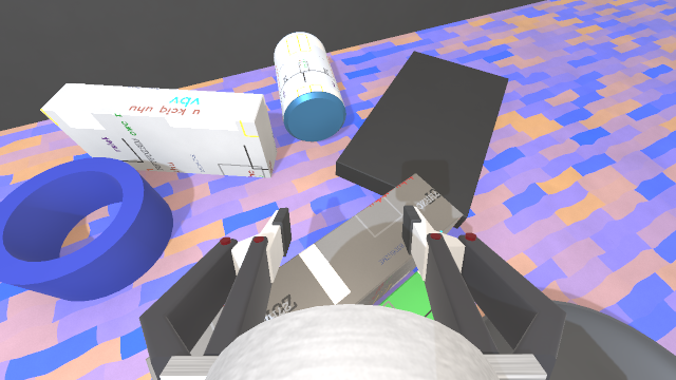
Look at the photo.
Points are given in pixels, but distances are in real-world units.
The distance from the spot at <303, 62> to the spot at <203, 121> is 124 mm.
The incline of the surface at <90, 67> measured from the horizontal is 90°.
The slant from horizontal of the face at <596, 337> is 31°.
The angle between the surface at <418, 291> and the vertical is 90°.
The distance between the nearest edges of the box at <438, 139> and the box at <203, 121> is 66 mm.
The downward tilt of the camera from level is 56°.
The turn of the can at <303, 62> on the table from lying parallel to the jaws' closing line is 78°.
